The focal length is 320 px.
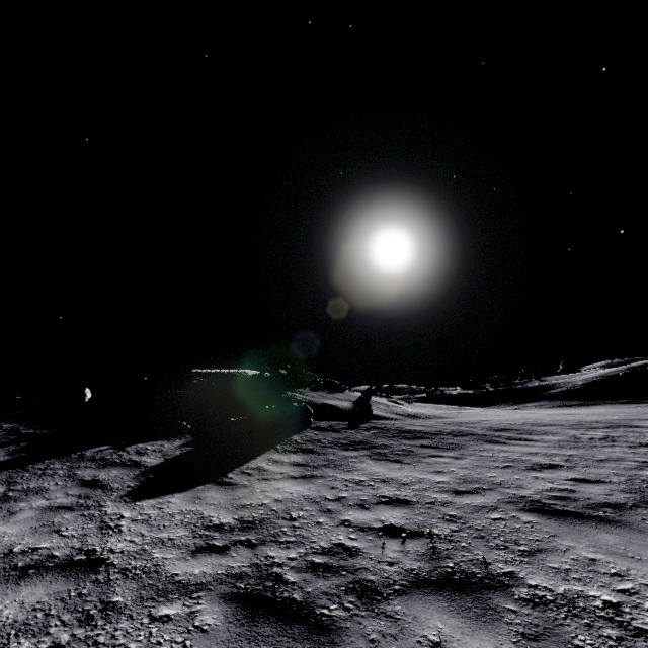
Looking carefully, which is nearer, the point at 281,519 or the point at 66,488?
the point at 281,519

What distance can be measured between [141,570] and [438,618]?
301cm

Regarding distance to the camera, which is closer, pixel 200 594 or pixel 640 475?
pixel 200 594

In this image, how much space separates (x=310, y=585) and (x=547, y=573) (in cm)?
234

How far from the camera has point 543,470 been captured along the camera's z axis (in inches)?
262

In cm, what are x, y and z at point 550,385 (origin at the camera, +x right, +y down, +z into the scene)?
(1899, 514, 2719)

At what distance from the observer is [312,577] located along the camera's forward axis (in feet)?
10.8

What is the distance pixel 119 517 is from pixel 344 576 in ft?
11.8

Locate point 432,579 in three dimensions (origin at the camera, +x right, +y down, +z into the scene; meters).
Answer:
(1.07, 2.51, 3.18)

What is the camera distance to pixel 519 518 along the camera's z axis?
4422 millimetres

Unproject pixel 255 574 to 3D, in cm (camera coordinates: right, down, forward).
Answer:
(-71, 261, 338)

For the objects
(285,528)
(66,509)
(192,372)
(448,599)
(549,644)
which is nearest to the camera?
(549,644)

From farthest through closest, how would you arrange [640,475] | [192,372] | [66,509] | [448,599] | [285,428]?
[192,372] > [285,428] > [640,475] > [66,509] > [448,599]

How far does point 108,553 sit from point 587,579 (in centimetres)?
509

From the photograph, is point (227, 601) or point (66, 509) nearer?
point (227, 601)

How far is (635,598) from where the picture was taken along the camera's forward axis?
2.79 metres

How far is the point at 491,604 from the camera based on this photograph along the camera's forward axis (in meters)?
2.79

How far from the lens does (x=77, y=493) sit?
19.3 feet

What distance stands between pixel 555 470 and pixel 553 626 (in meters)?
5.06

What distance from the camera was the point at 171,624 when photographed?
107 inches

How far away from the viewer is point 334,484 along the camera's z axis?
625 cm

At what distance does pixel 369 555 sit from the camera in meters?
3.66

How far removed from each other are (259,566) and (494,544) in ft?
8.89
